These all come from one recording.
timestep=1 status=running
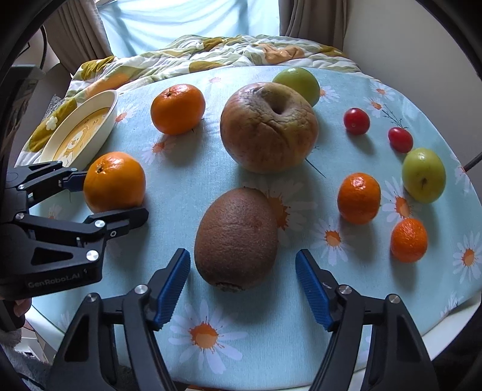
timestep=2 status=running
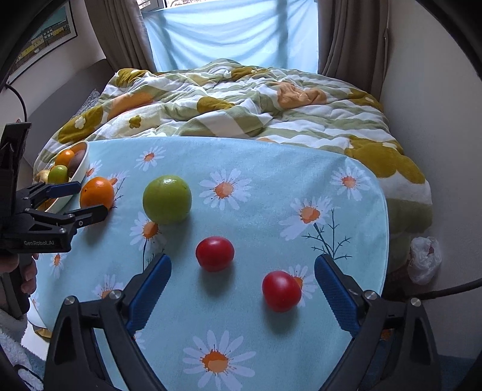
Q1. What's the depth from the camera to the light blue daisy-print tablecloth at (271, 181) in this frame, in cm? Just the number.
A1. 21.3

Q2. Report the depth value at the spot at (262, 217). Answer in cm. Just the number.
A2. 18.9

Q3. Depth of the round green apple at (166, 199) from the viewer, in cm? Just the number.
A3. 16.1

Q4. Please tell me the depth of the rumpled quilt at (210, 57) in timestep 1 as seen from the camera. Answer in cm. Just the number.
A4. 67.1

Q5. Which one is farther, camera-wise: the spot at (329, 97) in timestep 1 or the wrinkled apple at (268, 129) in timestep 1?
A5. spot at (329, 97) in timestep 1

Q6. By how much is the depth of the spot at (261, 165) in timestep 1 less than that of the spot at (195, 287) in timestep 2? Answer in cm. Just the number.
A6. 3.9

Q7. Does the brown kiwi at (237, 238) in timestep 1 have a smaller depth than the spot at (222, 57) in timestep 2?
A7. Yes

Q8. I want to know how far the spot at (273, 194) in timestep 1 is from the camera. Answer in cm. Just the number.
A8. 14.3

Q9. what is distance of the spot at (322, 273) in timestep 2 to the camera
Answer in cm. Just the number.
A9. 10.0

